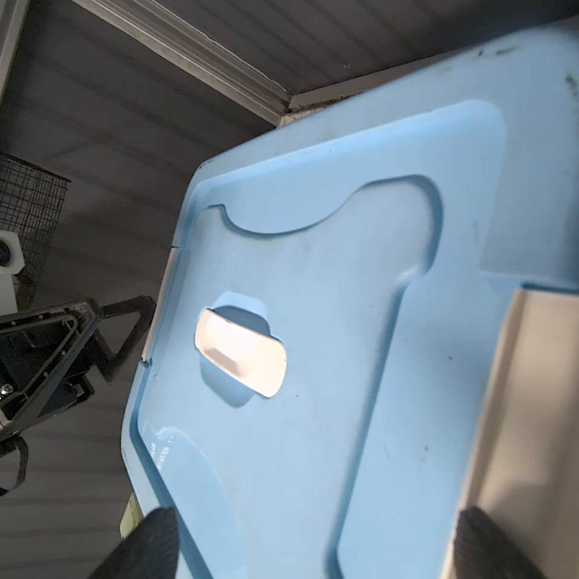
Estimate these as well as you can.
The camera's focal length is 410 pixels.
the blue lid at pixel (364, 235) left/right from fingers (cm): right by 2
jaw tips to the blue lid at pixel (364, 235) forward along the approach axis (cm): 8
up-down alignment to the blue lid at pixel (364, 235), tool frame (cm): up by 4
